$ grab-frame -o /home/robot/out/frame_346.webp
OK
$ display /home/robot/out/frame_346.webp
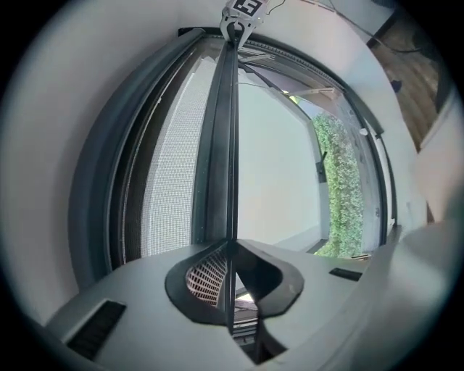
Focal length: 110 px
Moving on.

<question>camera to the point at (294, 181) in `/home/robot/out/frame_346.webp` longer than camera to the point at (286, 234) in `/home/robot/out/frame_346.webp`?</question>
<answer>yes</answer>
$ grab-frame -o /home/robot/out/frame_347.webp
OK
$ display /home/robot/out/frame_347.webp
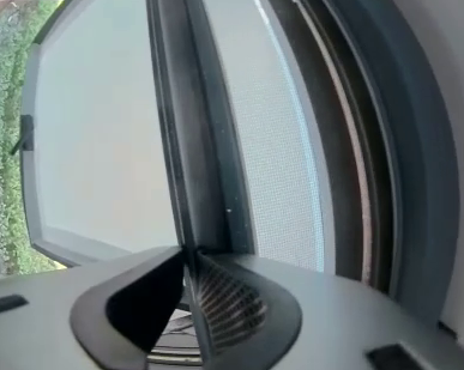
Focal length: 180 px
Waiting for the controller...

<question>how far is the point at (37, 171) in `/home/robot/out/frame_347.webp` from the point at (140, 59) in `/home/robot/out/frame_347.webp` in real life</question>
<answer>about 20 in</answer>
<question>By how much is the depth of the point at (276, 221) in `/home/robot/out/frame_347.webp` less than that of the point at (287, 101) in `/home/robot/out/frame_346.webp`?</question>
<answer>10 in</answer>
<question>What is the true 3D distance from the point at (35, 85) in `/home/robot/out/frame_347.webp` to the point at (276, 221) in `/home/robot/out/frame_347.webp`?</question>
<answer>about 33 in</answer>
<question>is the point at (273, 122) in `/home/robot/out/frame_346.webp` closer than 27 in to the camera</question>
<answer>yes</answer>
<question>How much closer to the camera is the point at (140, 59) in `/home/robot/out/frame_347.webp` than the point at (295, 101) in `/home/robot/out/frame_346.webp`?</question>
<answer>11 in</answer>
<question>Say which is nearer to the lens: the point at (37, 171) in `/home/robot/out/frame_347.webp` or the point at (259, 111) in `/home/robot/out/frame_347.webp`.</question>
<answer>the point at (259, 111) in `/home/robot/out/frame_347.webp`</answer>
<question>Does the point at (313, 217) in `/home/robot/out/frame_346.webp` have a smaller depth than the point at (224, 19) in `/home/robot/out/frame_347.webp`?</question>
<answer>no</answer>
